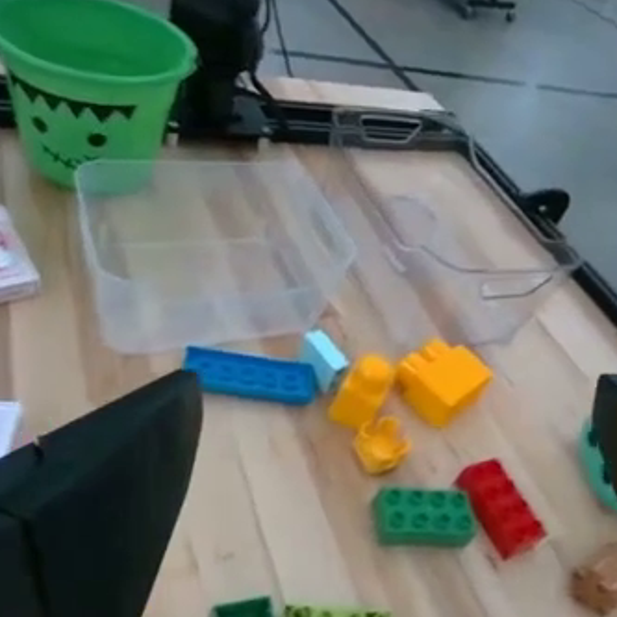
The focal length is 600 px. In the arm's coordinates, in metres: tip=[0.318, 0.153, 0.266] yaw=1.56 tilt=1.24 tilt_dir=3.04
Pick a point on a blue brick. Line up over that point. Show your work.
Blue brick: pixel (243, 375)
Where the gripper would land: below the image
Gap right in the image ≈ -0.016 m
Gap up in the image ≈ 0.235 m
Image right, in the arm's axes = (cos(yaw), sin(yaw)) = (cos(1.56), sin(1.56)) = (0.011, 1.000)
Image up, in the arm's axes = (-sin(yaw), cos(yaw)) = (-1.000, 0.011)
Move = gap right * image right + gap up * image up = -0.016 * (0.011, 1.000) + 0.235 * (-1.000, 0.011) = (-0.235, -0.013) m
Target = tip + move = (0.318, 0.153) + (-0.235, -0.013) = (0.083, 0.140) m
Distance to move = sqrt((-0.235)^2 + (-0.013)^2) = 0.235 m
Already lined up (within 0.02 m)? 0.235 >= 0.02, so no
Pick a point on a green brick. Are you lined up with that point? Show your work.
Green brick: pixel (421, 516)
Where the gripper would land: below the image
Gap right in the image ≈ 0.115 m
Gap up in the image ≈ 0.136 m
Image right, in the arm's axes = (cos(yaw), sin(yaw)) = (cos(1.56), sin(1.56)) = (0.011, 1.000)
Image up, in the arm's axes = (-sin(yaw), cos(yaw)) = (-1.000, 0.011)
Move = gap right * image right + gap up * image up = 0.115 * (0.011, 1.000) + 0.136 * (-1.000, 0.011) = (-0.135, 0.116) m
Target = tip + move = (0.318, 0.153) + (-0.135, 0.116) = (0.183, 0.269) m
Distance to move = sqrt((-0.135)^2 + 0.116^2) = 0.178 m
Lined up (within 0.02 m)? 0.178 >= 0.02, so no
